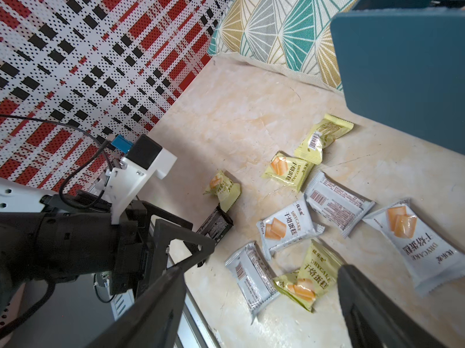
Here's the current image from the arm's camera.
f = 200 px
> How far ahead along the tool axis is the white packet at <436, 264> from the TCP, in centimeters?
6.9 centimeters ahead.
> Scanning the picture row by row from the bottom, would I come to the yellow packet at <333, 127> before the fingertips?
No.
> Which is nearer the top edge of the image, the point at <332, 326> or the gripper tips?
The gripper tips are closer to the top edge than the point at <332, 326>.
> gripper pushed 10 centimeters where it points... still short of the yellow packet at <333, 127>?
yes
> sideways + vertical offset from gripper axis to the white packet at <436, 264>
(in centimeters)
The gripper should go 16.9 centimeters right and 7.0 centimeters down.
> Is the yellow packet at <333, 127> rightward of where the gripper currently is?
yes
